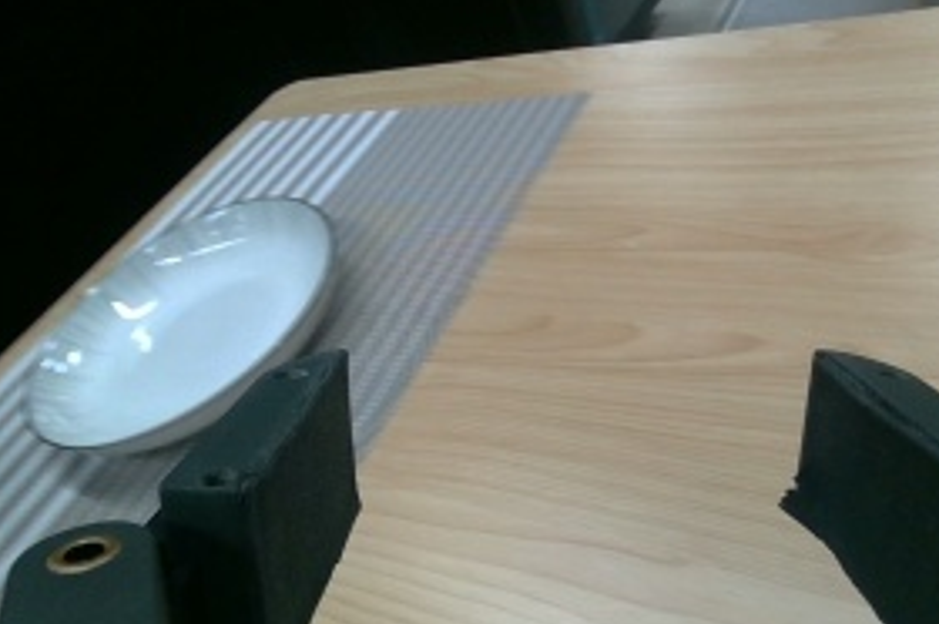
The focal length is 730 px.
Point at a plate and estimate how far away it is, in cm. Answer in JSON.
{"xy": [189, 327], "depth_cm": 42.1}
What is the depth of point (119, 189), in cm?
113.5
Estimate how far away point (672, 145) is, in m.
0.38
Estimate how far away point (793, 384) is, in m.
0.26
